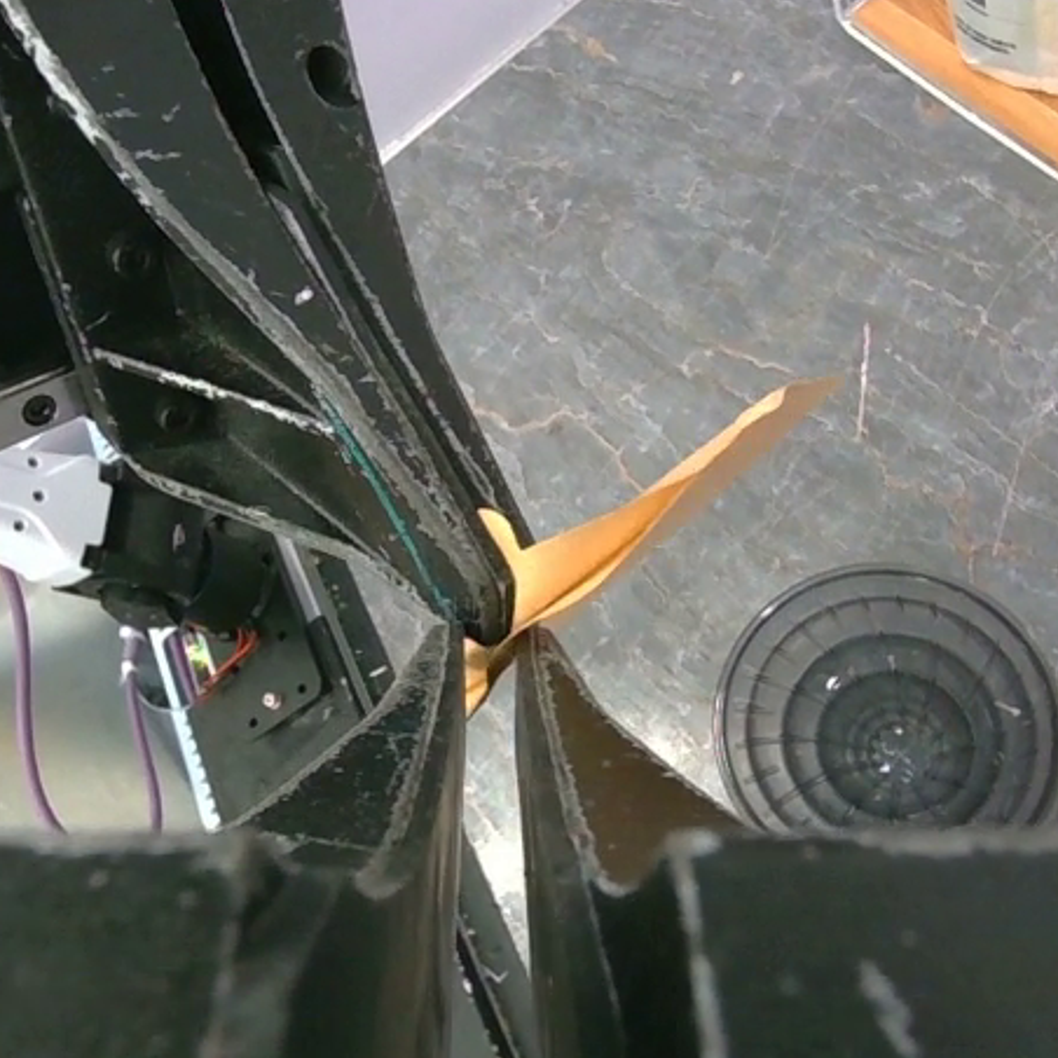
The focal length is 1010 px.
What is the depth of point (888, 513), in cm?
50.6
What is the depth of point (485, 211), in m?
0.691
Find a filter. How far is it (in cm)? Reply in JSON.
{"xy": [890, 696], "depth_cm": 37.0}
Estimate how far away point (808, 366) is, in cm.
55.1
